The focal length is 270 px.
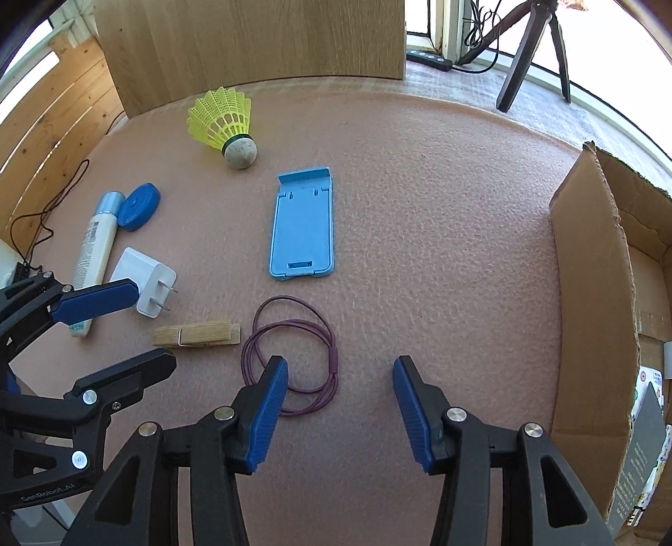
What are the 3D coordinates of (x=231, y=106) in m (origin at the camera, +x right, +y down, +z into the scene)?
(-0.088, -0.143, 0.183)

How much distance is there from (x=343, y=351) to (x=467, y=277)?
7.8 cm

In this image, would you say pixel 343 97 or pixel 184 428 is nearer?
pixel 184 428

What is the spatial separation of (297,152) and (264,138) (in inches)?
1.81

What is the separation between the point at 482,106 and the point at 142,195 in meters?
0.34

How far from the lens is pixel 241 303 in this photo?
0.483 feet

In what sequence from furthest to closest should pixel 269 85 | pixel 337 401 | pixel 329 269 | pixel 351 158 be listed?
1. pixel 269 85
2. pixel 351 158
3. pixel 329 269
4. pixel 337 401

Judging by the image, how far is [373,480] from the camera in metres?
0.10

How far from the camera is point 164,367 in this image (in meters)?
0.10

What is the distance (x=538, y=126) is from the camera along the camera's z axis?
0.19 m

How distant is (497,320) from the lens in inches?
4.80

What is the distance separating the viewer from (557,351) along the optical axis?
0.11m

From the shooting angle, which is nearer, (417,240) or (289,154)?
(417,240)

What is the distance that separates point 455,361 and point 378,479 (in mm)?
69

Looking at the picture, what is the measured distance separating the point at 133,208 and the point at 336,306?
0.687 feet

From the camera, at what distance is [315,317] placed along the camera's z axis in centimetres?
13.8

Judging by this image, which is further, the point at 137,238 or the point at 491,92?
the point at 491,92

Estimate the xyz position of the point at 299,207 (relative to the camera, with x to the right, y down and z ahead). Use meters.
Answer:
(-0.023, -0.041, 0.165)

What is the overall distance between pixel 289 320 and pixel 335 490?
9.1 centimetres

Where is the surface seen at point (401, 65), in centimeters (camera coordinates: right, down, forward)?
(7.1, -23.4, 22.8)

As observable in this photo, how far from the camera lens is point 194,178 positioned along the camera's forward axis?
0.683ft

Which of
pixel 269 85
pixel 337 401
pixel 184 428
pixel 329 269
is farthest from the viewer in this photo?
pixel 269 85

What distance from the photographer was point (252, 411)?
7.7 centimetres
